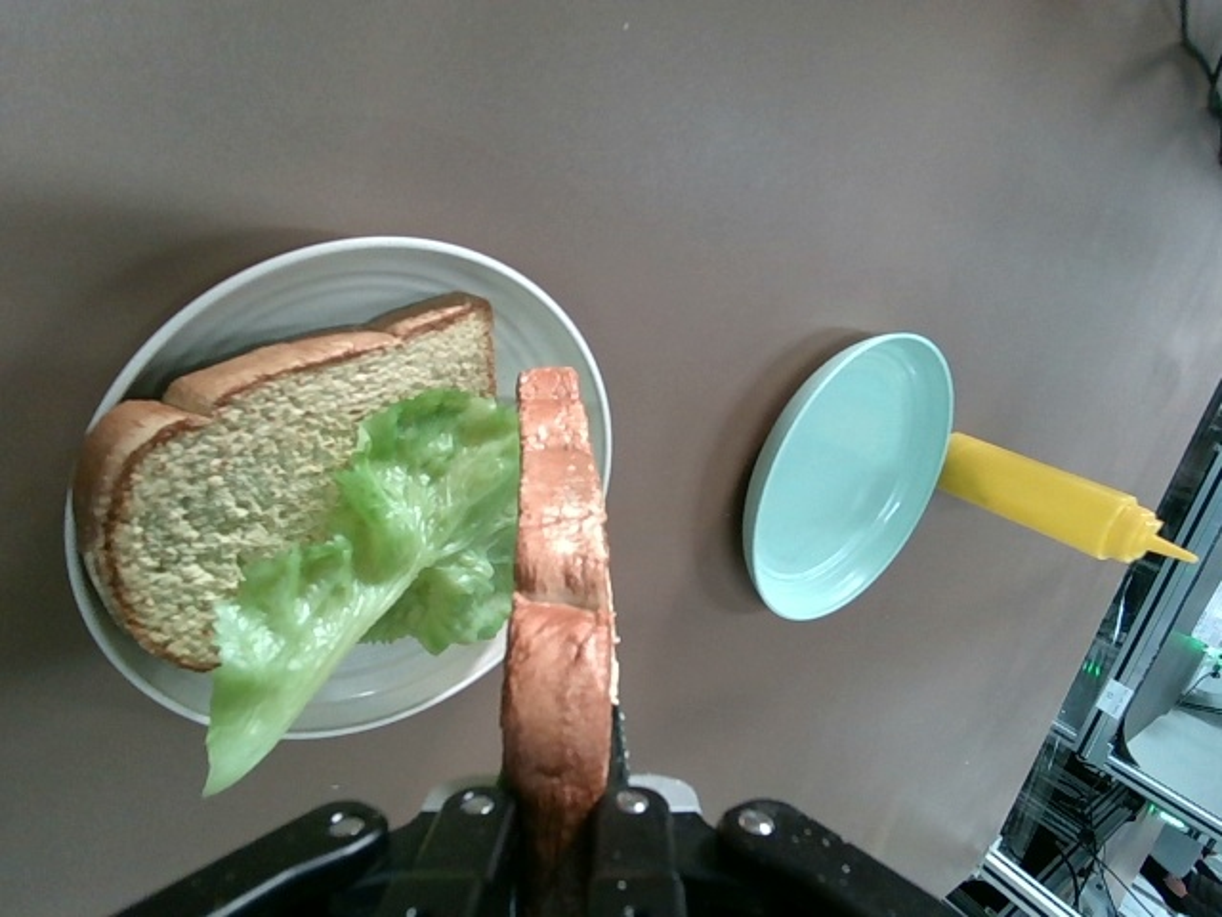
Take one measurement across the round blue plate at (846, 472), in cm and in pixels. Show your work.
Actual size ≈ 19.3 cm
Edge pixels: (771, 608), (921, 337)
Apparent size = sqrt((921 - 771)^2 + (608 - 337)^2) = 310 px
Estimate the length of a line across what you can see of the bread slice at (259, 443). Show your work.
Actual size ≈ 12.6 cm
Edge pixels: (101, 598), (396, 309)
Apparent size = sqrt((396 - 101)^2 + (598 - 309)^2) = 413 px
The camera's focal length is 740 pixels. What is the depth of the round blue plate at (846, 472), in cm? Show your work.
Depth = focal length * actual size / apparent size = 740 * 19.3 / 310 = 46.1 cm
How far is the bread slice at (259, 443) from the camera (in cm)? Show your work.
Depth = focal length * actual size / apparent size = 740 * 12.6 / 413 = 22.6 cm
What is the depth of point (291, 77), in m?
0.23
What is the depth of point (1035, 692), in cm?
107.8
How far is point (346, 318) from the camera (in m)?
0.25
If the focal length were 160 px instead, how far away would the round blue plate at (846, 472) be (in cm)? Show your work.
Depth = focal length * actual size / apparent size = 160 * 19.3 / 310 = 10.0 cm
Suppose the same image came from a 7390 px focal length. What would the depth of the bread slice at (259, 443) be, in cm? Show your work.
Depth = focal length * actual size / apparent size = 7390 * 12.6 / 413 = 225.5 cm
